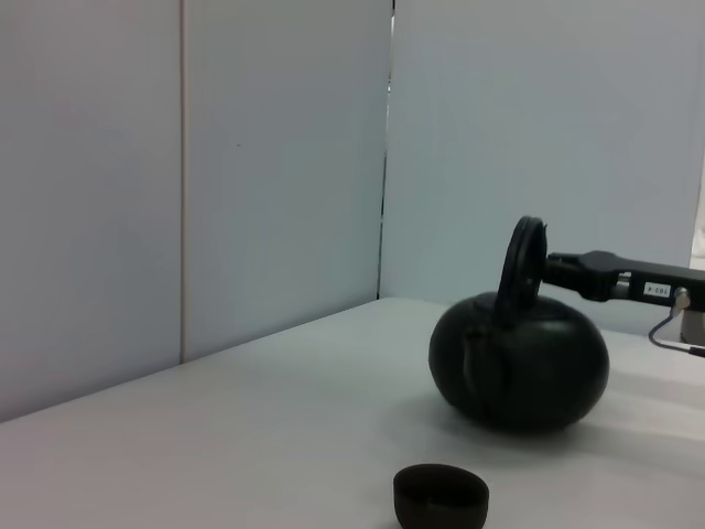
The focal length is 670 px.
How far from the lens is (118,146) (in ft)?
1.820

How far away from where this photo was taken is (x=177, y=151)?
0.613 meters

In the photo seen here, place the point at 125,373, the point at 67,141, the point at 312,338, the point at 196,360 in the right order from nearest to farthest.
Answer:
the point at 67,141 < the point at 125,373 < the point at 196,360 < the point at 312,338

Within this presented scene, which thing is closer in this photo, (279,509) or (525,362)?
(279,509)

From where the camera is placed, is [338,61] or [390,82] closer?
[338,61]

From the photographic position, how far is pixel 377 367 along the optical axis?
2.173 ft

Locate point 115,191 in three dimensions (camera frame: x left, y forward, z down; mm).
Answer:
(190, 558, -63)

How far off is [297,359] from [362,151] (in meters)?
0.356

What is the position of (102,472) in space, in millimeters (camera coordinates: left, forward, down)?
(153, 430, 130)

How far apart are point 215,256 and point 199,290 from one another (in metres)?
0.039

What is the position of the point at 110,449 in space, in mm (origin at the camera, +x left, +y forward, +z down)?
(160, 463, 125)

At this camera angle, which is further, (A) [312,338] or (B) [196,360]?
(A) [312,338]

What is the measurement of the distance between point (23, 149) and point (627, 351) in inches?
25.05

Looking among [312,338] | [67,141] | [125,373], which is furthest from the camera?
[312,338]

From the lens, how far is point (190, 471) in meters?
0.435

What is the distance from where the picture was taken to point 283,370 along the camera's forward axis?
64.4cm

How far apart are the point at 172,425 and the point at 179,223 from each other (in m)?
0.202

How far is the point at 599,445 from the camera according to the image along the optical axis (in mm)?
497

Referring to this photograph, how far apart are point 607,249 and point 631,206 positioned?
6.0 cm

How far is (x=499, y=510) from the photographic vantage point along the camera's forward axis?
0.399m

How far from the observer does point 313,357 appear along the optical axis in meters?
0.689

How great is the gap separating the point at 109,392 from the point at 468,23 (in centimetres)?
65.4

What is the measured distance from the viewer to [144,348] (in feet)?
2.003
